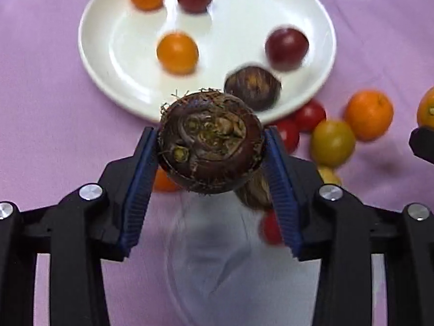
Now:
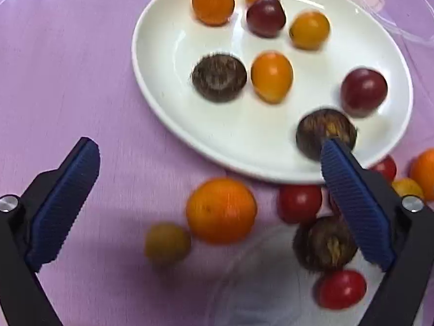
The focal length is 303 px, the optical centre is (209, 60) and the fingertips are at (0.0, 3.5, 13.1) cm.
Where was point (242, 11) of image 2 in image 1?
out of view
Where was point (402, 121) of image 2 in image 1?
[324, 69]
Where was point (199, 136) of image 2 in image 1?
[140, 103]
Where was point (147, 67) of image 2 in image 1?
[92, 54]
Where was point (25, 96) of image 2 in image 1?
out of view
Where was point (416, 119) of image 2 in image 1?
[347, 67]
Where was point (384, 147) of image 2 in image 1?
[307, 92]
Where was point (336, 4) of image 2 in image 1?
out of view
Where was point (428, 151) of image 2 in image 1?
[359, 93]
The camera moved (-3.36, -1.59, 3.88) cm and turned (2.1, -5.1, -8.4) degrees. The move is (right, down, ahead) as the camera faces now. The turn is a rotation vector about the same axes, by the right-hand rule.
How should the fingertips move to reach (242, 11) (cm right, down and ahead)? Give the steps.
Same point in image 1: out of view, so can't triangulate
Estimated depth ≈ 32.4 cm
Right of the camera = (x - centre x) × depth / focal length = (242 - 209) × 32.4 / 303 = 3.5 cm
Down from the camera = (y - centre y) × depth / focal length = (11 - 60) × 32.4 / 303 = -5.2 cm
From the fingertips = (right, down, depth) - fingertips = (3.5, -5.2, 32.4) - (0.0, 3.5, 13.1) = (3.5, -8.7, 19.3) cm
Between the fingers? no
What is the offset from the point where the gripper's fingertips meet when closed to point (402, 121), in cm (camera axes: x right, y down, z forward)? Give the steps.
Same point in image 1: (324, 69)
Lens distortion: too large to triangulate
Estimated depth ≈ 20.2 cm
Right of the camera ≈ 15.3 cm
Down from the camera ≈ 4.9 cm
From the fingertips = (right, down, depth) - fingertips = (15.3, 4.9, 20.2) - (0.0, 3.5, 13.1) = (15.3, 1.4, 7.1) cm
Between the fingers? no
